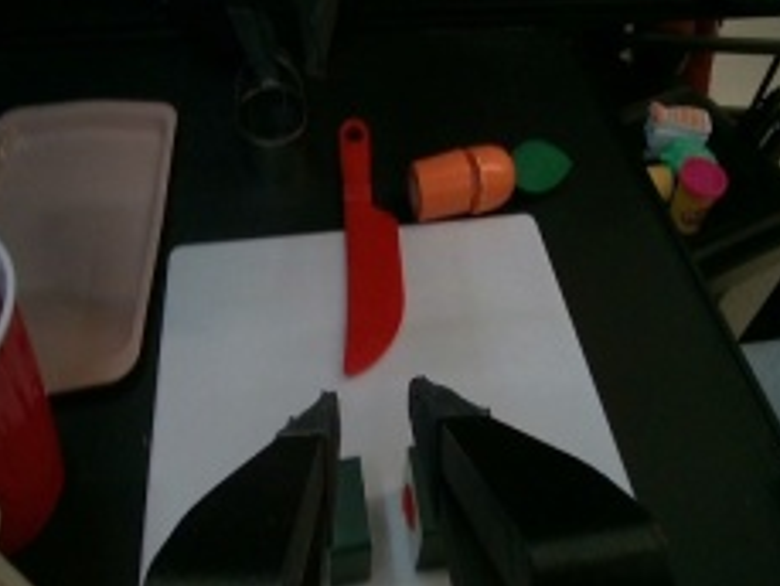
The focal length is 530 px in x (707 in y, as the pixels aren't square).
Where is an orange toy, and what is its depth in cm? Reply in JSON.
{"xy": [454, 182], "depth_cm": 37.2}
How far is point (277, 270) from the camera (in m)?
0.361
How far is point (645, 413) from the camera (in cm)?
31.4
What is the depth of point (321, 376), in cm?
32.1
